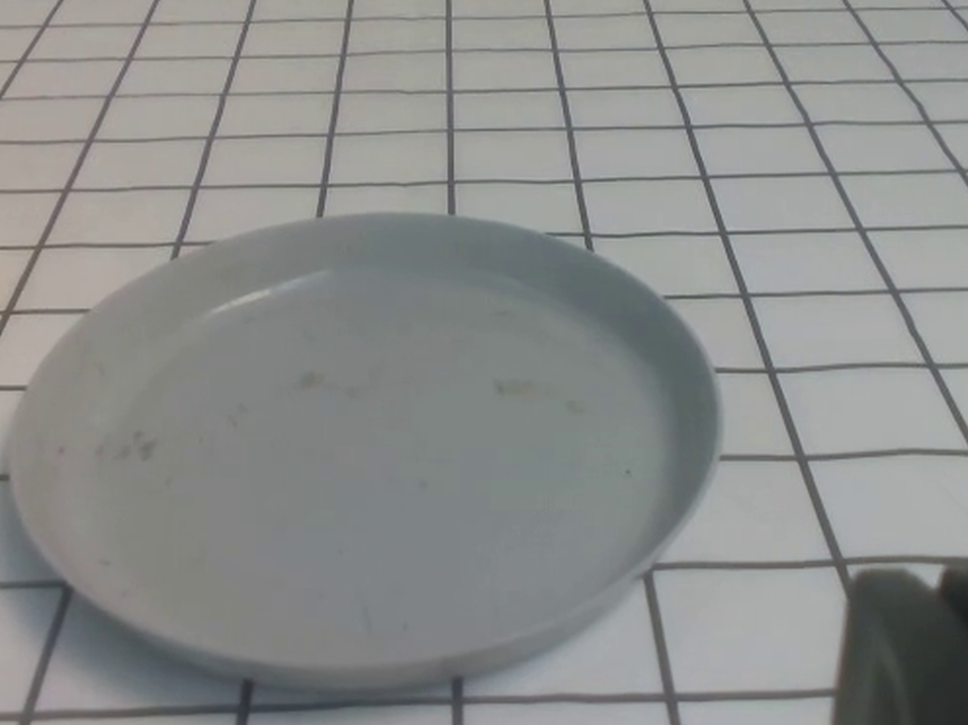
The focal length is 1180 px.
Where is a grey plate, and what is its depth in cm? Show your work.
Pixel: (356, 444)
Endpoints: (6, 452), (718, 452)
Span in the image = 718 - 6 = 712 px
Physical span ≈ 18.8 cm
Distance = focal length * physical span / span in the image = 1180 * 18.8 / 712 = 31.2 cm
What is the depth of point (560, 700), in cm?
27.6
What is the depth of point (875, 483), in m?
0.332
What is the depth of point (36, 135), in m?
0.488
